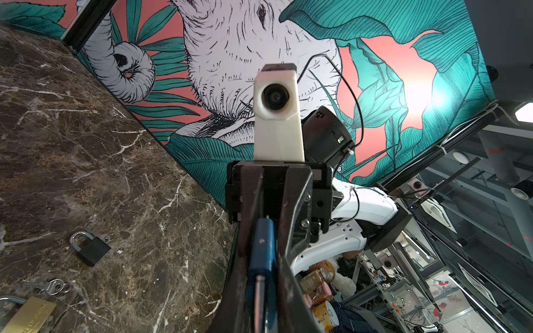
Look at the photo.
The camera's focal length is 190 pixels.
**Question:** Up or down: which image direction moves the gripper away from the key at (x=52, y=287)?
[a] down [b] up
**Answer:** [b] up

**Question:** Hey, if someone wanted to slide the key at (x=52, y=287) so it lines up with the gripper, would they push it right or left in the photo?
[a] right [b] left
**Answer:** [a] right

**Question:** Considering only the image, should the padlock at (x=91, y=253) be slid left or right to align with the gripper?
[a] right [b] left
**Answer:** [a] right

